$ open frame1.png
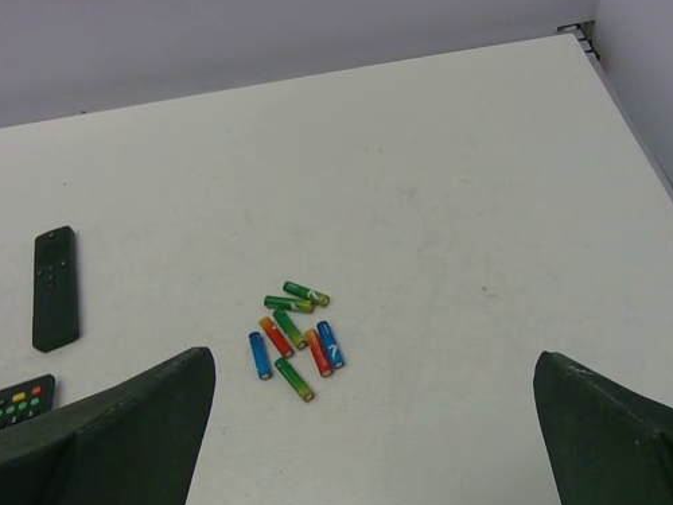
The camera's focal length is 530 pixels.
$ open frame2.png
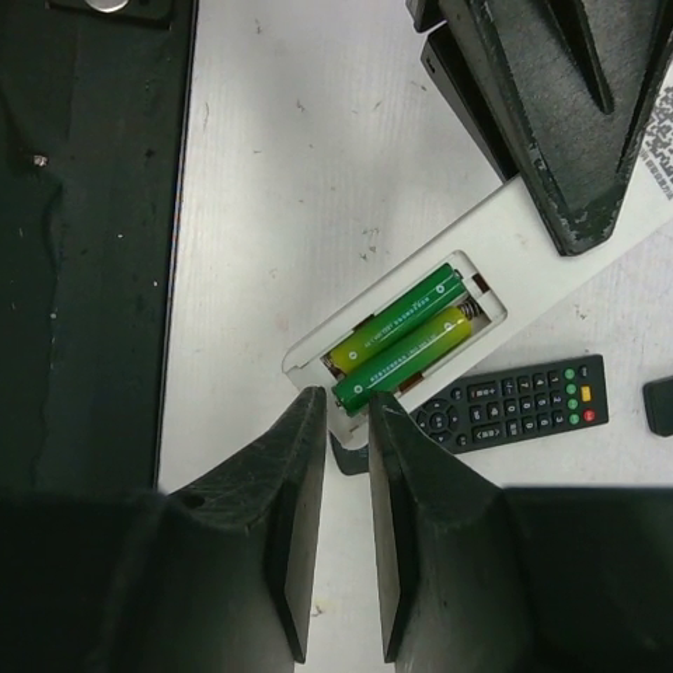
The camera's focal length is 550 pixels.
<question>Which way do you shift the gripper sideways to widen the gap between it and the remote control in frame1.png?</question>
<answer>right</answer>
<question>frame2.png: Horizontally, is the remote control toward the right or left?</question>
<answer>right</answer>
